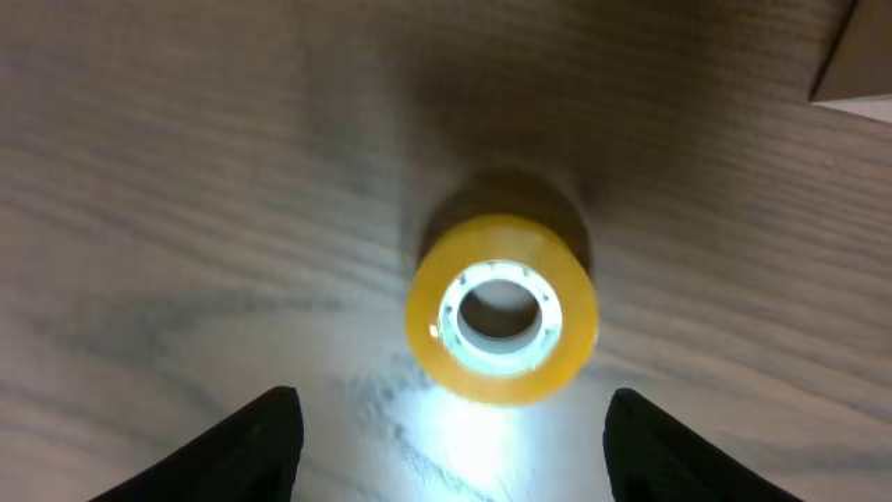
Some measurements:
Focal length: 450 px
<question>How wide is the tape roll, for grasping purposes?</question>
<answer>5.4 cm</answer>
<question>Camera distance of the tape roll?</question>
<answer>13.4 cm</answer>
